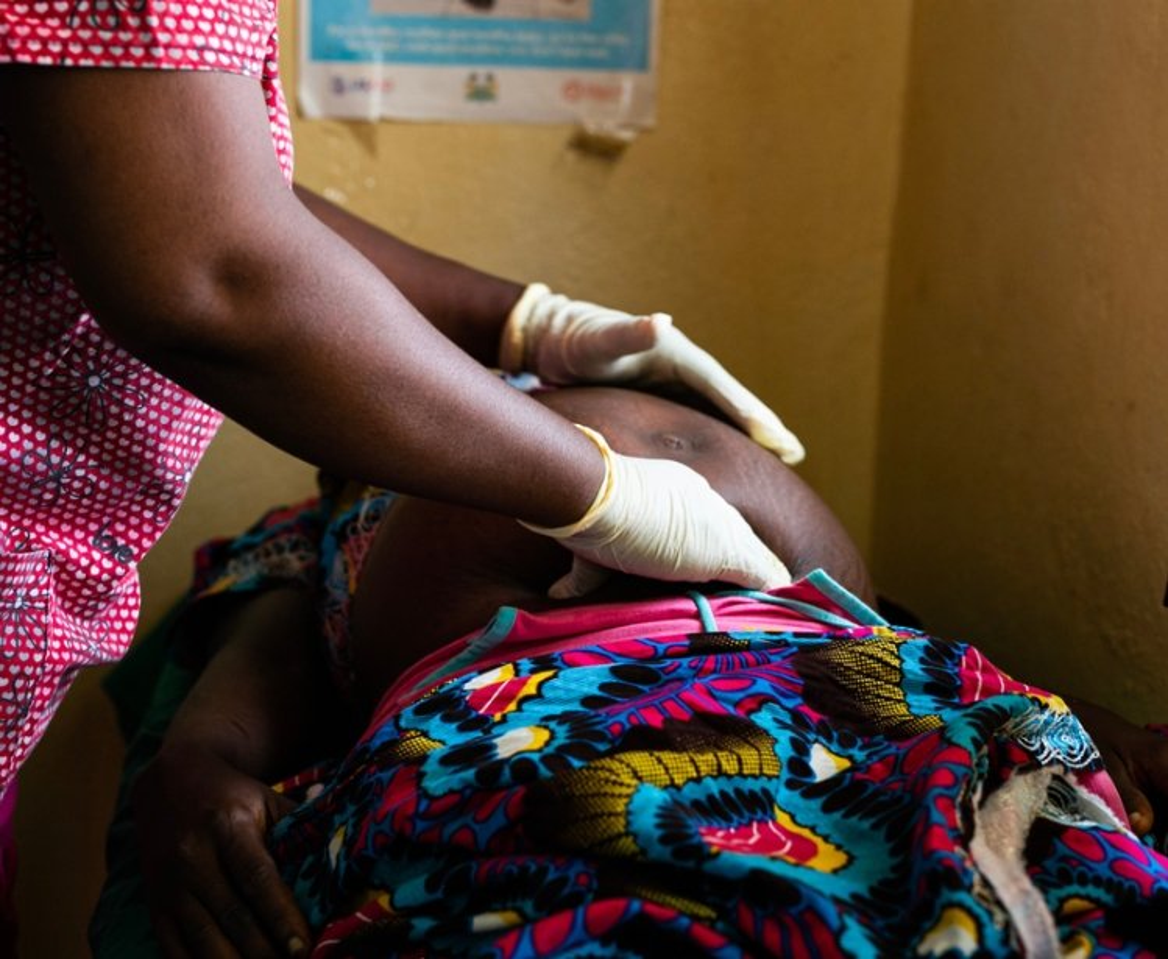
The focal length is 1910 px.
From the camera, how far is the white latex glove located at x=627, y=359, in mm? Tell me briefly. Depth: 1140 mm.
